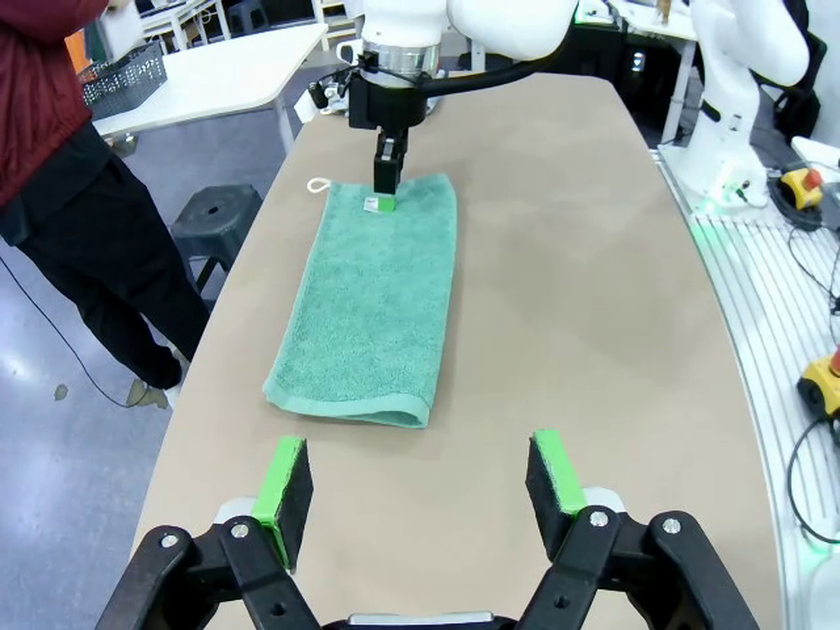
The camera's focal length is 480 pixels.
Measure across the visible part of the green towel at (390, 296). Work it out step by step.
Actual span: about 16.9 cm
Opposite edges: (302, 283), (447, 306)
Span in the image = sqrt((447 - 302)^2 + (306 - 283)^2) = 147 px
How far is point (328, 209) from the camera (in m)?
0.622
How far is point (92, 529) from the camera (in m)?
1.199
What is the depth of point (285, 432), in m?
0.433
